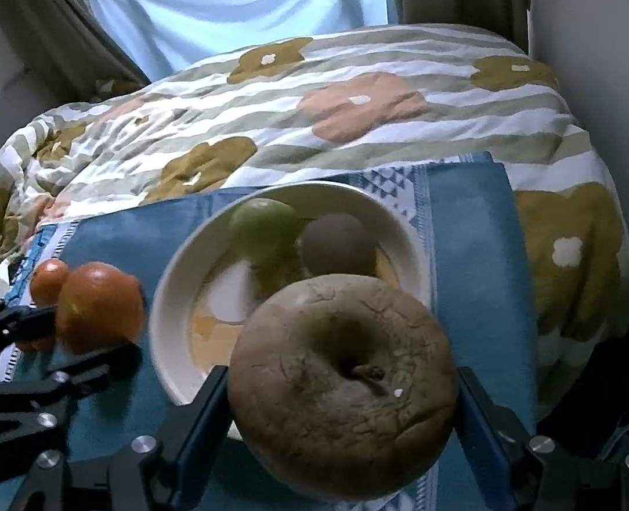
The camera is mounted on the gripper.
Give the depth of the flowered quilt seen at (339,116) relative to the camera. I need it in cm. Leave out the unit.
73.0
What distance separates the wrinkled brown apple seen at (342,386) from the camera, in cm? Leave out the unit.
8.5
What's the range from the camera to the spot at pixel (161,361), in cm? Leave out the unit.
22.0
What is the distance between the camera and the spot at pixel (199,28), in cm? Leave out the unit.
129.8
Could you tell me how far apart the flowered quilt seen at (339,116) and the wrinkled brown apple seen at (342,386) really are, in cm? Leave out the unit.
72.8
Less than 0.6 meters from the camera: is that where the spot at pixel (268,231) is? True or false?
True
